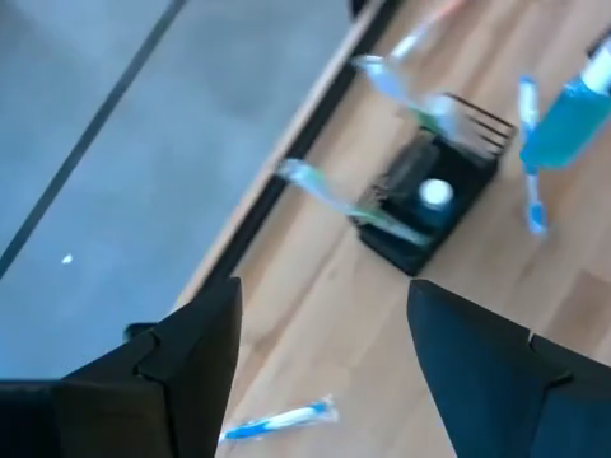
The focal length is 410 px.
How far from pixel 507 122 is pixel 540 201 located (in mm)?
97

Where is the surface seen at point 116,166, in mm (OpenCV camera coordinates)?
(-807, -269, 1722)

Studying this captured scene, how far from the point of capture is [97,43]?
1.937 meters

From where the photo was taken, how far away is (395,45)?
53.1cm

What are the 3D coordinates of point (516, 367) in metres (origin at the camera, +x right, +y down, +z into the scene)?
(0.033, 0.021, 0.065)

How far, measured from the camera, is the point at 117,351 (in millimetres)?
66

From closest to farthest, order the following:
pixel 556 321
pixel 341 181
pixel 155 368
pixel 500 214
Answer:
pixel 155 368, pixel 556 321, pixel 500 214, pixel 341 181

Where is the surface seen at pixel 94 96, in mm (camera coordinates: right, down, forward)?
(-975, -615, 1861)

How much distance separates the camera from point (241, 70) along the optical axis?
1.651 m

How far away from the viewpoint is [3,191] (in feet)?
6.144

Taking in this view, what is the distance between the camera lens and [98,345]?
60.39 inches

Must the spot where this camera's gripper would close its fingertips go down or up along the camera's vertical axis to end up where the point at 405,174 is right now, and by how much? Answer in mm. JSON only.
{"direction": "up", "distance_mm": 71}

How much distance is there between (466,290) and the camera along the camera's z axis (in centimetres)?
43.7

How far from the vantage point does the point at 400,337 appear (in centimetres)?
44.2

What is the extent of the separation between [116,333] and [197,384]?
1657 mm

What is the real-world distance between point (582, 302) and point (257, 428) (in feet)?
1.170

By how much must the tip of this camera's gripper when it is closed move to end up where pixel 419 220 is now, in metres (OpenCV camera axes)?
(0.106, -0.028, 0.301)

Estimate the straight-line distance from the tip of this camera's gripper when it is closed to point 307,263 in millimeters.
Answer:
382

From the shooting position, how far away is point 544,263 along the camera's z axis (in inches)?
16.74

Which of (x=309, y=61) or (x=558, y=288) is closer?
(x=558, y=288)

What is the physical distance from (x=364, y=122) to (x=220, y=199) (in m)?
1.096

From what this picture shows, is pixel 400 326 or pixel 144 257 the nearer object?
pixel 400 326

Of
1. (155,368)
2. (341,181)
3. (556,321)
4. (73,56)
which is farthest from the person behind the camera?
(73,56)

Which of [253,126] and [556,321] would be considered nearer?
[556,321]

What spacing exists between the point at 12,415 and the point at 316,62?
5.483 feet

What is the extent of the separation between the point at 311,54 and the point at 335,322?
53.82 inches

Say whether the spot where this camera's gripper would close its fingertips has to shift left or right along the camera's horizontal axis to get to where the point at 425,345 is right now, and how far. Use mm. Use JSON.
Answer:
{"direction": "right", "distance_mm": 22}
